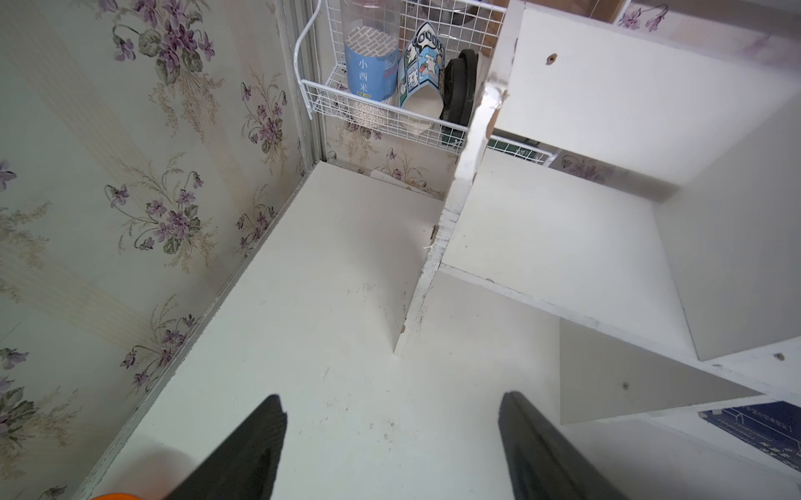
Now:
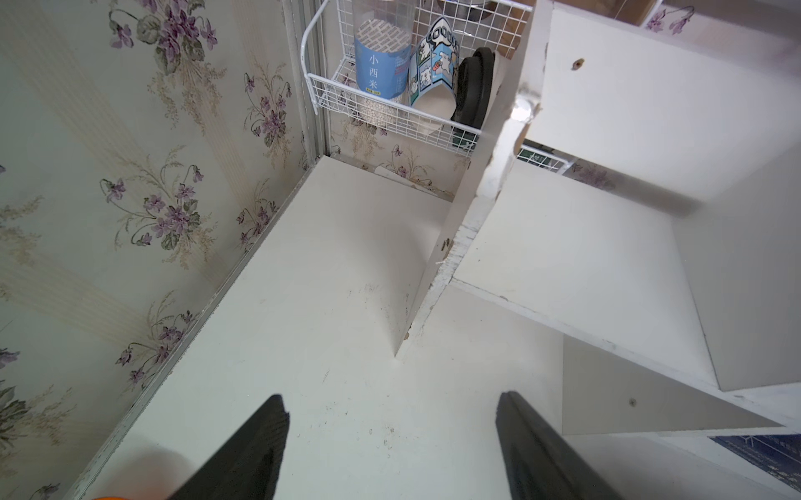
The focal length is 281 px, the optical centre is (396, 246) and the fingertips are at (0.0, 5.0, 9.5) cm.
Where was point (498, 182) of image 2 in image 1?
[474, 164]
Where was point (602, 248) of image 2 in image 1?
[586, 233]
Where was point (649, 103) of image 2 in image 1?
[620, 93]
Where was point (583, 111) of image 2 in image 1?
[559, 102]
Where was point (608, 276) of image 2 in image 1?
[591, 258]
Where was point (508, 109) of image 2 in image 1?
[479, 97]
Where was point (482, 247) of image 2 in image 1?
[469, 234]
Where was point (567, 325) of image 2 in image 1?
[551, 304]
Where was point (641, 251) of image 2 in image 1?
[623, 235]
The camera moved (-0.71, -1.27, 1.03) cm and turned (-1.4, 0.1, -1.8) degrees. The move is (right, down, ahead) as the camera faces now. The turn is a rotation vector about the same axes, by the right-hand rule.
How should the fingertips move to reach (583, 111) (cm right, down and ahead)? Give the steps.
Match in image 1: (559, 102)
Lens distortion: small
With the camera's turn undone = (559, 102) rotated by (1.4, -0.1, 1.8) degrees = (565, 99)
Shift in x = 565 - 583 = -18 px
Pixels from centre = 565 - 396 = 169 px
Depth = (focal length * move right - pixels from centre * move ahead) / shift = (281 * (-0.71) - 169 * 1.03) / (-18) = (-199.51 - 174.07) / (-18) = -373.58 / (-18) = 20.8 cm
Right of the camera: about 13.9 cm
Down from the camera: about -9.4 cm
Offset = (right, down, depth) - fingertips = (13.9, -9.4, 20.8) - (0.0, 5.0, 9.5) = (13.9, -14.4, 11.3) cm
Would closing now pinch that exact spot? no
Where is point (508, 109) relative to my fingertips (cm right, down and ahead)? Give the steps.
Match in image 1: (479, 97)
Lens distortion: small
With the camera's turn undone = (479, 97) rotated by (1.4, -0.1, 1.8) degrees = (484, 91)
Shift in x = 484 - 508 = -24 px
Pixels from centre = 484 - 396 = 88 px
Depth = (focal length * move right - pixels from centre * move ahead) / shift = (281 * (-0.71) - 88 * 1.03) / (-24) = (-199.51 - 90.64) / (-24) = -290.15 / (-24) = 12.1 cm
Right of the camera: about 4.9 cm
Down from the camera: about -5.5 cm
Offset = (right, down, depth) - fingertips = (4.9, -5.5, 12.1) - (0.0, 5.0, 9.5) = (4.9, -10.5, 2.6) cm
Would closing now pinch that exact spot? no
